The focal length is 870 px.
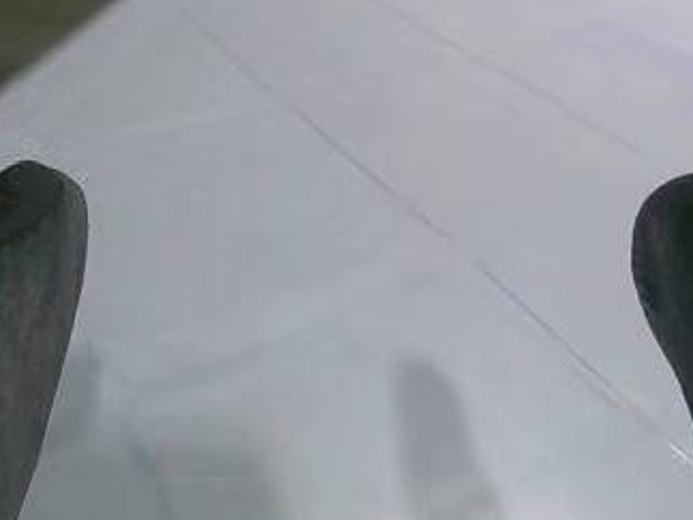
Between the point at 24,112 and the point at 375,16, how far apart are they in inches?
7.63

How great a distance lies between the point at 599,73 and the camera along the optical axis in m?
0.378

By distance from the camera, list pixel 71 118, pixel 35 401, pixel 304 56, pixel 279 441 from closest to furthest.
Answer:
1. pixel 35 401
2. pixel 279 441
3. pixel 71 118
4. pixel 304 56

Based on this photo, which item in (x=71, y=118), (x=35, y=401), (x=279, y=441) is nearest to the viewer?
(x=35, y=401)

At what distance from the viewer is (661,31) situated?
0.446 metres

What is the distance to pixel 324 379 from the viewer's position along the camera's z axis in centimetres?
19.4

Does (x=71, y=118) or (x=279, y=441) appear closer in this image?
(x=279, y=441)

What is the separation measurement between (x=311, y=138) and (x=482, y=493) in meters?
0.151

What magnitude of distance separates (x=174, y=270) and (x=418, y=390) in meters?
0.069

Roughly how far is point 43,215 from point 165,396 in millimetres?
103

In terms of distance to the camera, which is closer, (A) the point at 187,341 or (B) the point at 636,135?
(A) the point at 187,341

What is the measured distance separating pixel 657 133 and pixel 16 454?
0.972 feet

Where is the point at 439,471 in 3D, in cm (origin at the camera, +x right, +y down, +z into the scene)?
(1.8, 4.1, 17.6)

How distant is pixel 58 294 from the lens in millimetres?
92

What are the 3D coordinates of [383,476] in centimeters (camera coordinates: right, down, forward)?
(0.7, 4.1, 17.3)

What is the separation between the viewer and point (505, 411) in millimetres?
192

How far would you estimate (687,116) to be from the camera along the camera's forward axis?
34.8cm

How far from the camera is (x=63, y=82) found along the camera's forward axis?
1.002 feet

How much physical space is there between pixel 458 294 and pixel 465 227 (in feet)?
0.110

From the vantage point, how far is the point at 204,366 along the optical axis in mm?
192

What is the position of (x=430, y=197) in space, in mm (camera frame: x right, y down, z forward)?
(25, -19, 267)

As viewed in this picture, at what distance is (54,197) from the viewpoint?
9.0cm

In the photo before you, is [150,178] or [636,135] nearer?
[150,178]
